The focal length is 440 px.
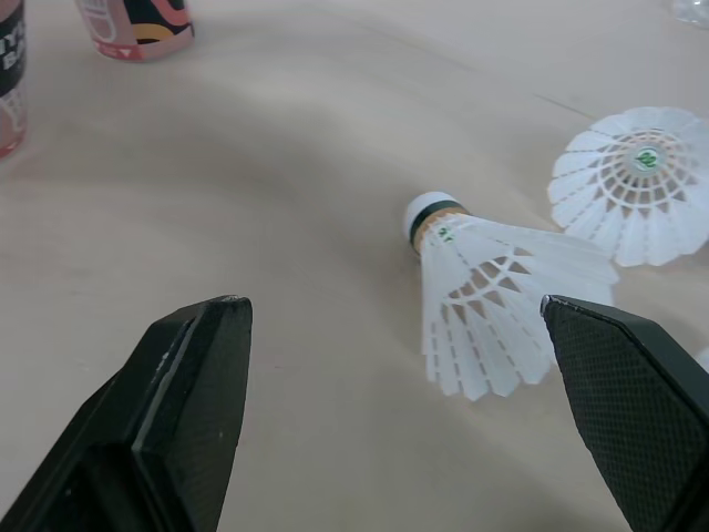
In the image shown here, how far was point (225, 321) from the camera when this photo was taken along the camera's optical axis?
0.081m

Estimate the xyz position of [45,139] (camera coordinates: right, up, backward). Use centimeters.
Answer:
(-16.2, 6.6, -22.4)

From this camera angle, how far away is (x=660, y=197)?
0.192 meters

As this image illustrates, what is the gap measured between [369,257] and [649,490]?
4.85 inches

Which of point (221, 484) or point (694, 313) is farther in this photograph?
point (694, 313)

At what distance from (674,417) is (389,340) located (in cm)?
9.8

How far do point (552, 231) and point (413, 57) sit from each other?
175mm

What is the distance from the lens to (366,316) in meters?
0.157

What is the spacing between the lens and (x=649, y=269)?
0.610 feet

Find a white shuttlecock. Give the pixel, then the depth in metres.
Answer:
(489, 297), 0.148 metres

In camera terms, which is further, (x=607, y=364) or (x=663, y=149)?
(x=663, y=149)

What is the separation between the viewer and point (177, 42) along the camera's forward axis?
10.89 inches

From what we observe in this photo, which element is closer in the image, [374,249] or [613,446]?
[613,446]

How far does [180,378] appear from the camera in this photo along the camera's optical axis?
6.3 cm

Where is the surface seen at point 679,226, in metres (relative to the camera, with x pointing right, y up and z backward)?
(0.142, 0.017, -0.188)

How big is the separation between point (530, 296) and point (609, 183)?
93mm

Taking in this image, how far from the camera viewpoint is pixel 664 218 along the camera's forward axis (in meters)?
0.190

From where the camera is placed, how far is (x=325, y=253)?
0.176 m
